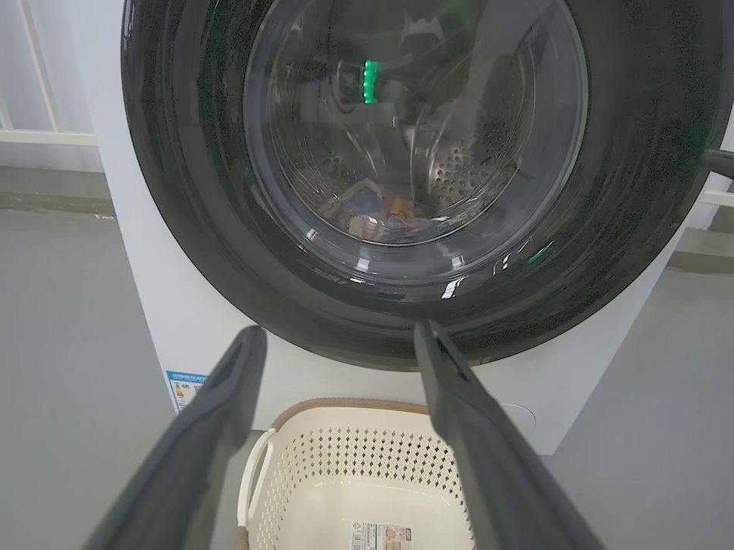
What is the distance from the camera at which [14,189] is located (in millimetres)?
1035

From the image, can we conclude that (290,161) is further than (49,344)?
No

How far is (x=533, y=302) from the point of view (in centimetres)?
35.6

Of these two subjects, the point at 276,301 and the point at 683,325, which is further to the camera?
the point at 683,325

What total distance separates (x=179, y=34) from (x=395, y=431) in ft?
1.541

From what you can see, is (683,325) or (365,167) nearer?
(365,167)

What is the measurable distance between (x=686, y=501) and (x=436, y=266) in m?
0.515

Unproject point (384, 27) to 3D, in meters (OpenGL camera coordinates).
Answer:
(0.013, 0.195, -0.287)

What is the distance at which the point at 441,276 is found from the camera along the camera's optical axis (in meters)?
0.392

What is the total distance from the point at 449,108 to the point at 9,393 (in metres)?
0.776

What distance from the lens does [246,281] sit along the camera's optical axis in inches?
14.53

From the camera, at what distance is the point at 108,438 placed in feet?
1.709

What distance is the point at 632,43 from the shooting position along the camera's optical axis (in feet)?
0.822

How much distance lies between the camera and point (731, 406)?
2.273ft

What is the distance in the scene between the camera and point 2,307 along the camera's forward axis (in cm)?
72.5

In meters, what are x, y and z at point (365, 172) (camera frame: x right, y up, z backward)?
(-0.003, 0.100, -0.363)

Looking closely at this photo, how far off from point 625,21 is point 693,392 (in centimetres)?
75.7

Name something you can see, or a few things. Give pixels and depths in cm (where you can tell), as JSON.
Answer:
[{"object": "clothes", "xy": [383, 218]}, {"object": "washing machine door", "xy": [184, 190], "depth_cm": 31.6}]
